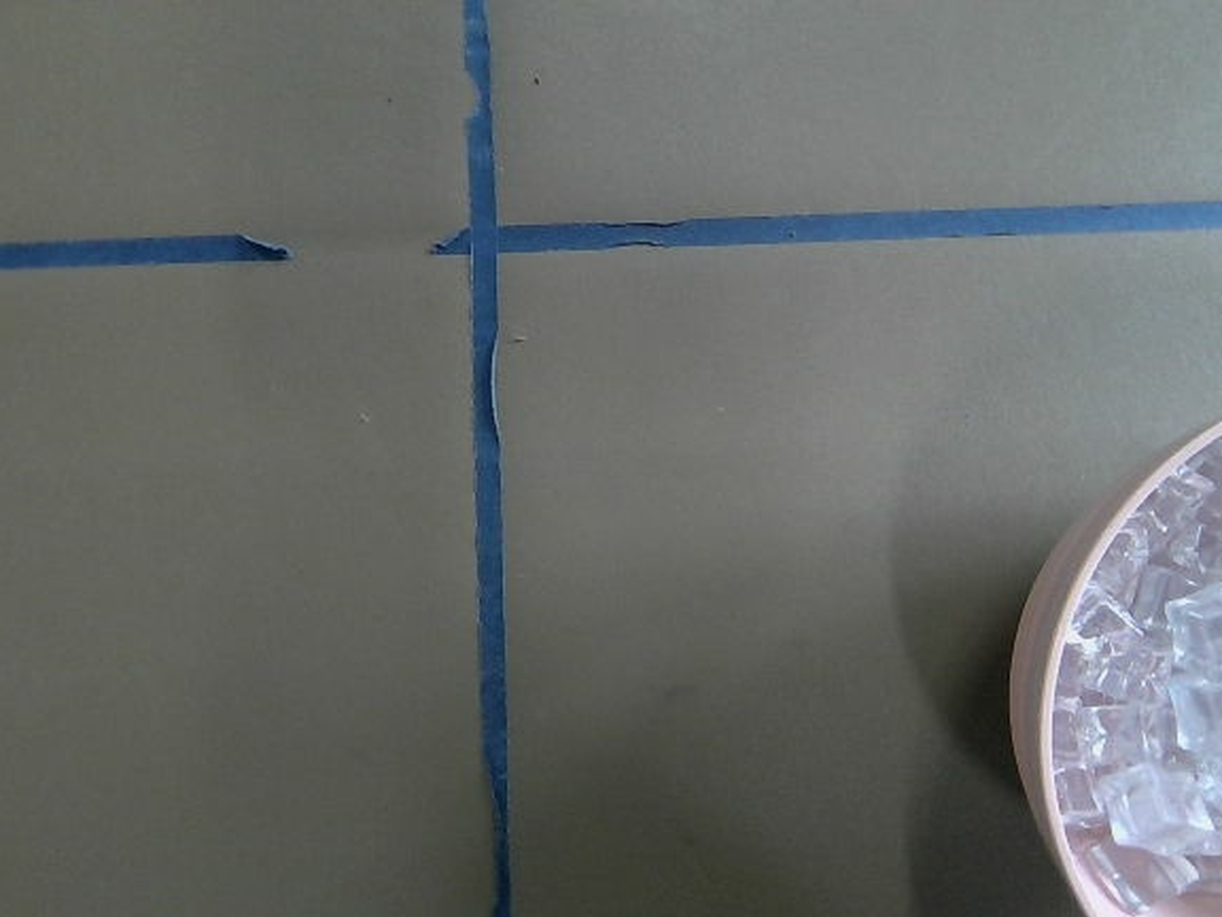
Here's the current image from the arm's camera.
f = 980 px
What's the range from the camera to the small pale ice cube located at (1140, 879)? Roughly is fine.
32 cm from the camera.
